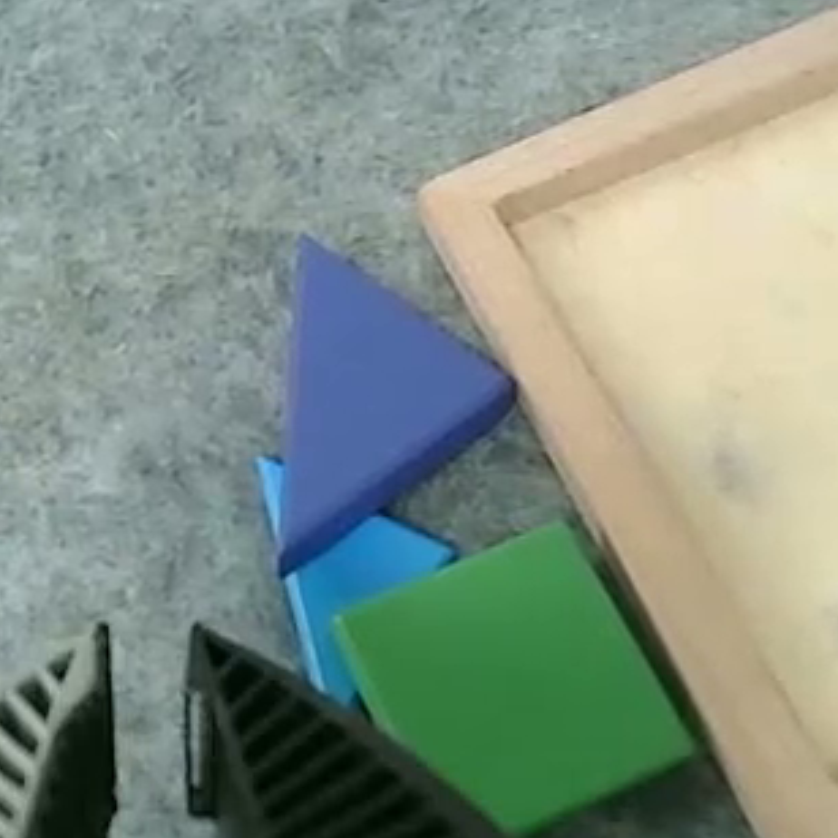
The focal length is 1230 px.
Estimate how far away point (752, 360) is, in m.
0.188
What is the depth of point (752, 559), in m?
0.172
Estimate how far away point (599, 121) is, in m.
0.212
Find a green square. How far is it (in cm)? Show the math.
Pixel: (515, 670)
Opposite edges: (451, 565), (575, 813)
Size in the image = √((575 − 451)² + (813 − 565)²) = 277 px
Physical size ≈ 3.6 cm
Distance = focal length × physical size ÷ size in the image = 1230 × 3.6 ÷ 277 = 16.0 cm
